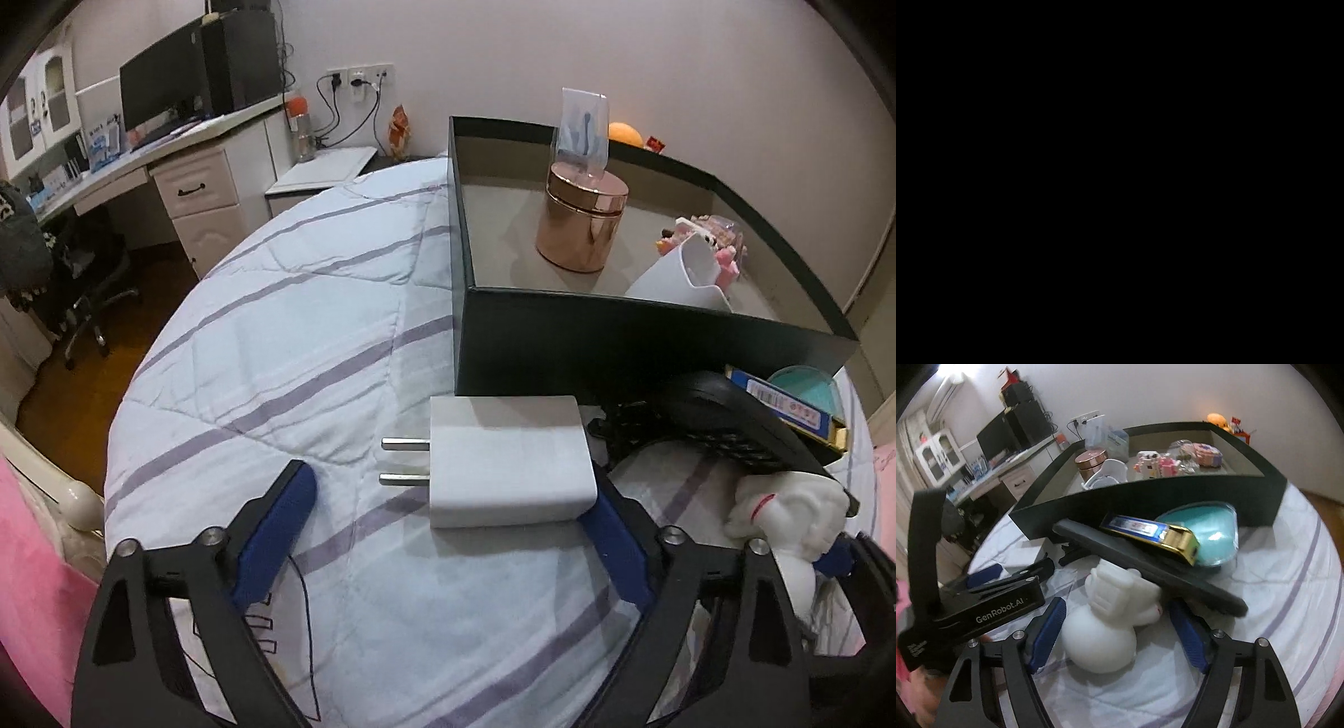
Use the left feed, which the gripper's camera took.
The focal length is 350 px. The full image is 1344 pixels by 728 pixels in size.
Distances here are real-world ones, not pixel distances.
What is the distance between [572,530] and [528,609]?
0.100 feet

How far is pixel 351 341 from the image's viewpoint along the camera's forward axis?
0.478 ft

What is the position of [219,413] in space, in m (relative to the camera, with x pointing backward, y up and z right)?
(-0.119, -0.018, -0.089)

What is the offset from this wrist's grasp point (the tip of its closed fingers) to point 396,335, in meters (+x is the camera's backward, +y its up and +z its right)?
(-0.018, 0.049, -0.018)

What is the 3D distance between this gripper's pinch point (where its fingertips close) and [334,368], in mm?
55

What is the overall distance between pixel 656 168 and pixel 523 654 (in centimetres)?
37.0

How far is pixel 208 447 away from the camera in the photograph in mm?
109

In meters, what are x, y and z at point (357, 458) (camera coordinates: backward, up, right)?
(-0.113, -0.031, -0.028)

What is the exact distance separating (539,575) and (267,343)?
0.467ft

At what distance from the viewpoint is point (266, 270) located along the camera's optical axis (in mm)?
177

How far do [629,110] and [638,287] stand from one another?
1370 mm

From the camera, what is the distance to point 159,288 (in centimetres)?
127.6

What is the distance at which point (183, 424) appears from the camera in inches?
4.50

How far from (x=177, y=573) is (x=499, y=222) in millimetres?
240

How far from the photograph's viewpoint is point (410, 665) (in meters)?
0.07

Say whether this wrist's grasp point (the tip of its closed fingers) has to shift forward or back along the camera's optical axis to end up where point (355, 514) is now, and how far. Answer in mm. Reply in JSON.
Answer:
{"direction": "back", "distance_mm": 30}

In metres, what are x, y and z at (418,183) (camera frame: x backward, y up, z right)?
(-0.254, 0.151, -0.018)

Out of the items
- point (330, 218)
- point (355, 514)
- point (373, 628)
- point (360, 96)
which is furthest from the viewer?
point (360, 96)

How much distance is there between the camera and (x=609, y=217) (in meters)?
0.15

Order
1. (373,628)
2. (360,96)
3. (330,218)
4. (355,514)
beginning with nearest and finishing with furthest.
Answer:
1. (373,628)
2. (355,514)
3. (330,218)
4. (360,96)

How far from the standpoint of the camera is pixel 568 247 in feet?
0.57

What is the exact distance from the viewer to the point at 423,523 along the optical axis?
10.0cm

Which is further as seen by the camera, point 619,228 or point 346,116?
point 346,116

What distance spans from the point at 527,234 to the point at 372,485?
0.582 ft

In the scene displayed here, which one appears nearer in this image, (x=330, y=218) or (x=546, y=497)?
(x=546, y=497)

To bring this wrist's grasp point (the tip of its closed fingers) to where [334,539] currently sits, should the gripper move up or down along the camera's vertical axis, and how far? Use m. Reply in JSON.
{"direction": "down", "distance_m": 0.019}

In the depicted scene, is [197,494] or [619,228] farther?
[619,228]
